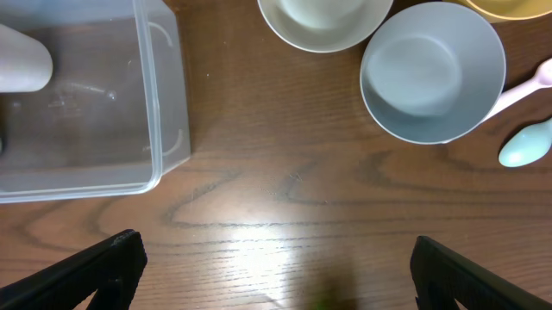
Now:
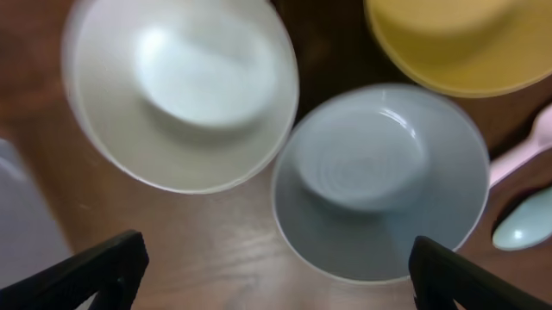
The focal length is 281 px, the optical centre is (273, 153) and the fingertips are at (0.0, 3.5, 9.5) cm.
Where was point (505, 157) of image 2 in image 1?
[514, 88]
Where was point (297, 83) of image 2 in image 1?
out of view
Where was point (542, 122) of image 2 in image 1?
[543, 68]
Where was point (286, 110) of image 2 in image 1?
[384, 8]
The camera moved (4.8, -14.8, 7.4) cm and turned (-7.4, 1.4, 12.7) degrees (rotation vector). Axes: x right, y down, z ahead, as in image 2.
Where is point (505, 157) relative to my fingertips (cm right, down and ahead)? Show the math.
In image 1: (514, 88)
Lens distortion: small
With the camera's turn undone = (514, 88) rotated by (7.4, -1.4, -12.7) degrees = (490, -3)
Parallax in y = -3 - 157 = -160 px
Pixels from centre = -3 - 153 = -156 px
Depth = (focal length · move down - pixels from centre · move ahead) / parallax = (281 · (-14.8) - (-156) · 7.4) / (-160) = (-4158.8 - (-1154.4)) / (-160) = -3004.4 / (-160) = 18.8 cm
Right of the camera ≈ 15.8 cm
Down from the camera ≈ 0.2 cm
From the fingertips = (right, down, depth) - fingertips = (15.8, 0.2, 18.8) - (0.0, 3.5, 9.5) = (15.8, -3.3, 9.3) cm
If I closed now, would that point be between the fingertips? no
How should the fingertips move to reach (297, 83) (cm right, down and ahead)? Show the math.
In image 1: out of view, so can't triangulate
Estimated depth ≈ 14.6 cm
Right of the camera = (x - centre x) · depth / focal length = (297 - 273) · 14.6 / 281 = 1.2 cm
Down from the camera = (y - centre y) · depth / focal length = (83 - 153) · 14.6 / 281 = -3.6 cm
From the fingertips = (right, down, depth) - fingertips = (1.2, -3.6, 14.6) - (0.0, 3.5, 9.5) = (1.2, -7.1, 5.1) cm
If I closed now, would that point be between the fingertips? no
